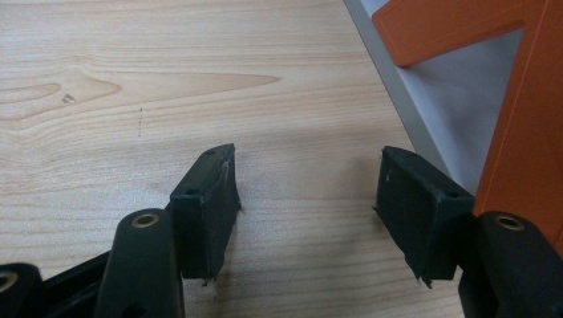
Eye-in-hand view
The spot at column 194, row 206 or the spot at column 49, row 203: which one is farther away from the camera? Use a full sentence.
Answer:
Of the pair the spot at column 194, row 206 and the spot at column 49, row 203, the one farther out is the spot at column 49, row 203.
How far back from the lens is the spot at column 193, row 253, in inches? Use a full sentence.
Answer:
The spot at column 193, row 253 is at a depth of 2.7 inches.
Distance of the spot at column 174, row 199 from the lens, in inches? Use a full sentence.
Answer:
The camera is separated from the spot at column 174, row 199 by 2.6 inches.
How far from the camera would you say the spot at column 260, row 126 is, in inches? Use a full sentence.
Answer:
The spot at column 260, row 126 appears at a camera distance of 5.0 inches.
